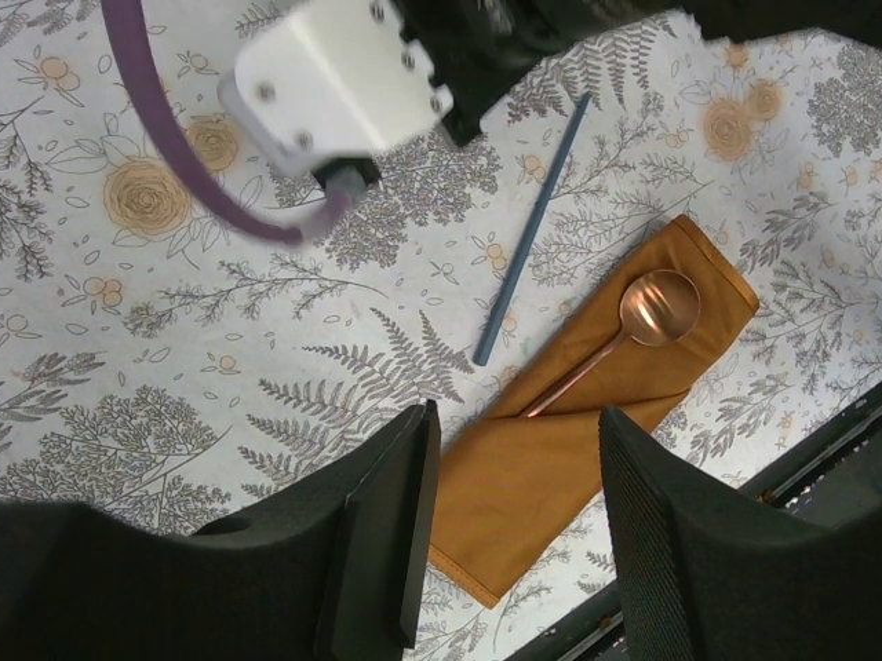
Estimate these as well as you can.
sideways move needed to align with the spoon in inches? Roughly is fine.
4 inches right
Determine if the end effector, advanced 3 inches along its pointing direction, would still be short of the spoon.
yes
